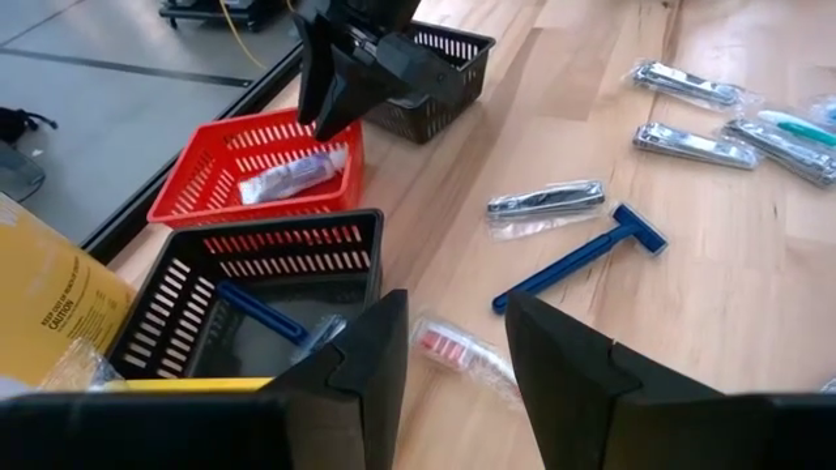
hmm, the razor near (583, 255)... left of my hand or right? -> right
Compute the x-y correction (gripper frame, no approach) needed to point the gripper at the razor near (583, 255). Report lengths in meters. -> 0.090 to the right and 0.044 down
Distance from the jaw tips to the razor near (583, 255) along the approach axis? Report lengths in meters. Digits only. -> 0.148
